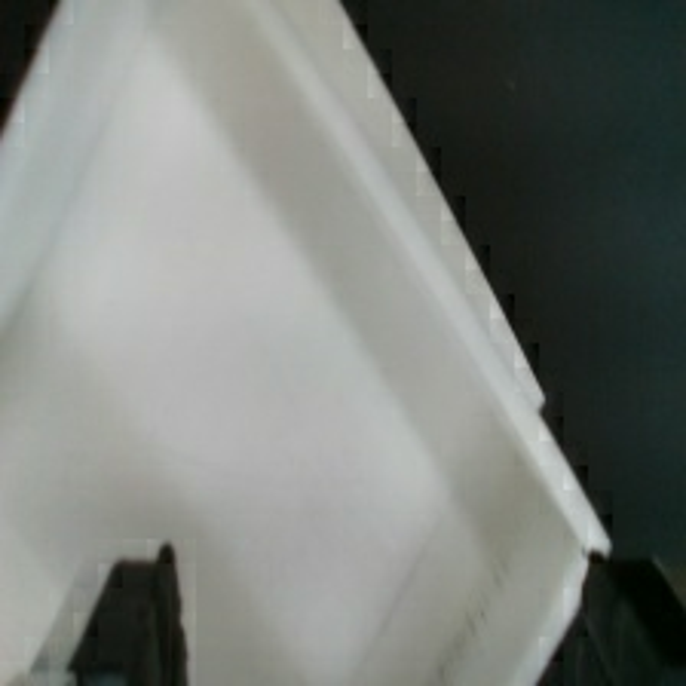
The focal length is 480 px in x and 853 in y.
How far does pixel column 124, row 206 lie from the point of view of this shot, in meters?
0.117 m
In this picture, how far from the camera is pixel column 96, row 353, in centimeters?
11.9 cm
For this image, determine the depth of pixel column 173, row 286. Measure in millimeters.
119 mm
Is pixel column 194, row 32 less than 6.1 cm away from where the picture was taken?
No
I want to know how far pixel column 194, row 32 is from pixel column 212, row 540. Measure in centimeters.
7.1 cm
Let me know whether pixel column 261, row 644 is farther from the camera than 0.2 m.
No
